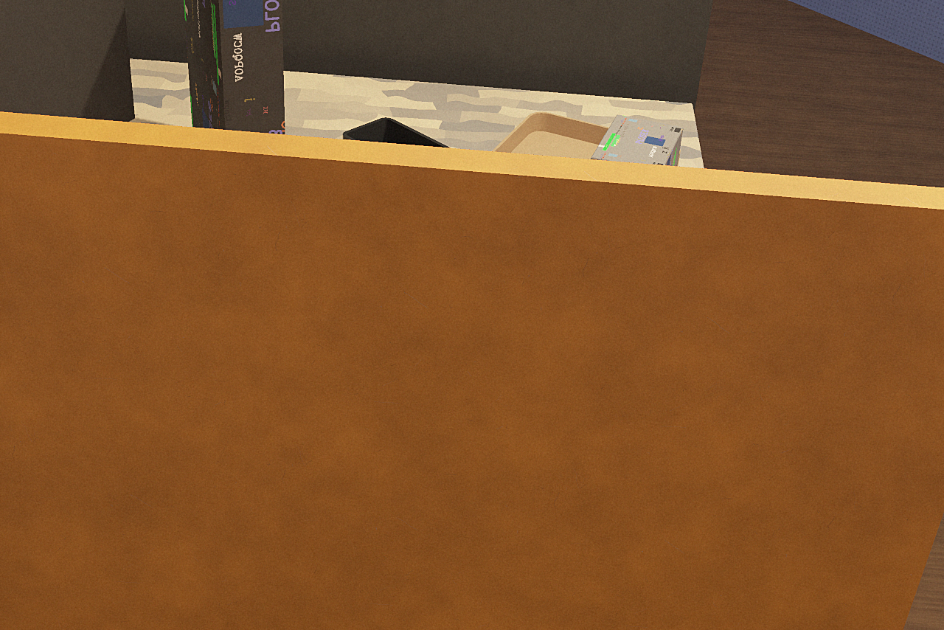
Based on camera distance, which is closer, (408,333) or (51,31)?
(408,333)

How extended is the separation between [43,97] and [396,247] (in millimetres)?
715

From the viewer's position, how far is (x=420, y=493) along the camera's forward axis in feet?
2.166

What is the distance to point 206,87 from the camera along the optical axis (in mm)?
1297

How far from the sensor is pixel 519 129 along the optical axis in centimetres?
146.8

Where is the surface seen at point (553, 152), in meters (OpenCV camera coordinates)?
(0.091, -0.181, 1.469)

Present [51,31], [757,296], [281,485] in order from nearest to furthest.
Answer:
[757,296] → [281,485] → [51,31]

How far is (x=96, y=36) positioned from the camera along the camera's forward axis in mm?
1219

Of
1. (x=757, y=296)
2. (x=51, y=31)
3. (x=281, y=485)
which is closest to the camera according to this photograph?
(x=757, y=296)

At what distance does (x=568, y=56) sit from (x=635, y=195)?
43.47 inches

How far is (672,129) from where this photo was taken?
3.810 ft

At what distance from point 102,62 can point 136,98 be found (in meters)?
0.295

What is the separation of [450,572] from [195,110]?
0.828 metres

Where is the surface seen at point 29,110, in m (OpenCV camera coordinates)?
(-0.393, -0.182, 1.171)

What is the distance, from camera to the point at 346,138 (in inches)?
53.98

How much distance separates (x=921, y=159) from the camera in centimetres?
358.2

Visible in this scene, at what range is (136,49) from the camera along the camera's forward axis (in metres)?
1.659

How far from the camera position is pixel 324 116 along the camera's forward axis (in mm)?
1519

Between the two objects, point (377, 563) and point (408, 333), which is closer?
point (408, 333)

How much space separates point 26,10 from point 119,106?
164 mm

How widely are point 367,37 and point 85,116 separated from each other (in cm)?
48.4

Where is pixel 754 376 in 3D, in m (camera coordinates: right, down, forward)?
(0.130, 0.028, 0.607)
